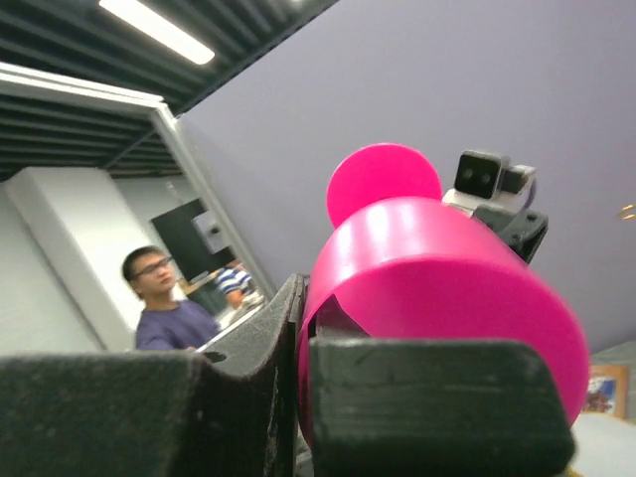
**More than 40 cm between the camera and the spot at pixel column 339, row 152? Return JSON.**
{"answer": true}

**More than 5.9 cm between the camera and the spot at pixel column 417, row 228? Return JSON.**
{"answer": true}

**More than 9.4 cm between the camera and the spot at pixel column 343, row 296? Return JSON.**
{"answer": true}

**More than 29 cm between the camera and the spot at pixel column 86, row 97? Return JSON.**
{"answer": true}

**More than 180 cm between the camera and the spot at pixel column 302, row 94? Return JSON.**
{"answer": false}

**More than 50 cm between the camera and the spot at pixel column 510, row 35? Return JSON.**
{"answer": true}

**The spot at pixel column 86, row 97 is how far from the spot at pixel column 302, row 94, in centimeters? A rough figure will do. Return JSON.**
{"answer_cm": 40}

